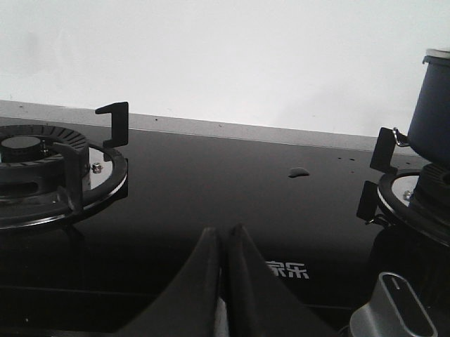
Relative to the gripper, where exactly is the grey control knob at <394, 309>: left/right, above/below, ahead/behind (inches)? Answer: 3.3 in right, 2.4 in down and 1.5 in forward, relative to the hand.
In the photo, does the pot at <431, 105> appear to the left of the hand? Reply YES or NO. Answer: NO.
Say whether the arm needs to shift left or right to align with the bare burner at <31, 165>. Answer: The bare burner at <31, 165>? left.
In the wrist image, what vertical offset does the pot at <431, 105> have from the end effector's pointing axis (inches)? Answer: I'd say 0.3 in up.
